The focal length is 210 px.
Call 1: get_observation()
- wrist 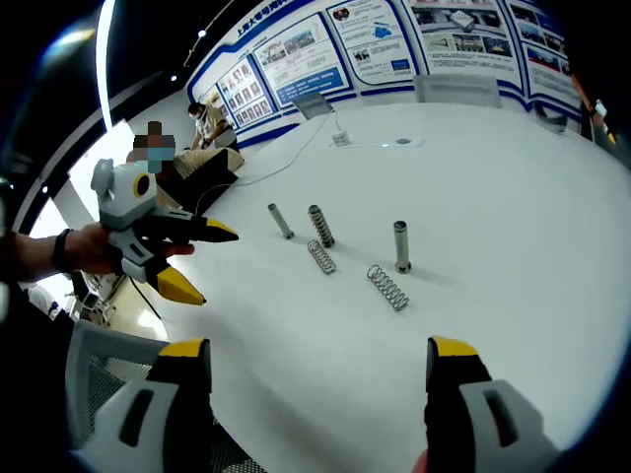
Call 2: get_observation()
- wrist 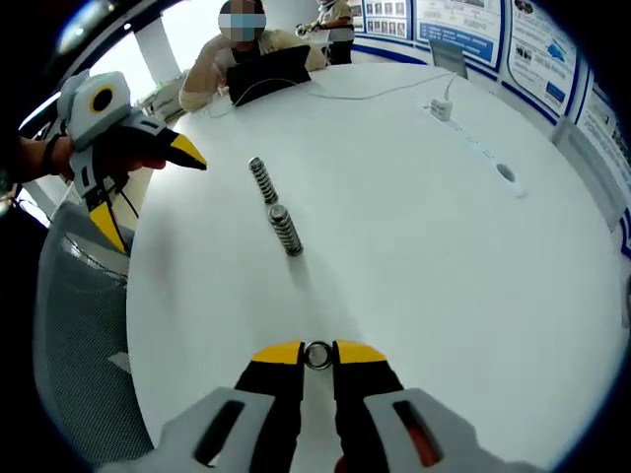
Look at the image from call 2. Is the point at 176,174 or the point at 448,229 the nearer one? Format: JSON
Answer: {"estimate": "point at 448,229"}
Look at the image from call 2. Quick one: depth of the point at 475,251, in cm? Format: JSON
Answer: {"estimate_cm": 16.7}
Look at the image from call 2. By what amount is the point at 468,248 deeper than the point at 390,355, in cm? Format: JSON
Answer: {"estimate_cm": 3.3}
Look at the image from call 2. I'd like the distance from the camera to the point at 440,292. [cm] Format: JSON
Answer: {"estimate_cm": 15.4}
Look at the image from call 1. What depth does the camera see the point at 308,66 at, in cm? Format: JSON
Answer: {"estimate_cm": 174.4}
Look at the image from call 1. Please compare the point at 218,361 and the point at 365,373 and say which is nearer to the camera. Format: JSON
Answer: {"estimate": "point at 365,373"}
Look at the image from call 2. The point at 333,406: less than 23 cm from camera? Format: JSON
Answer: {"estimate": true}
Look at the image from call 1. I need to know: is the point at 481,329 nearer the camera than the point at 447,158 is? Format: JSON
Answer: {"estimate": true}
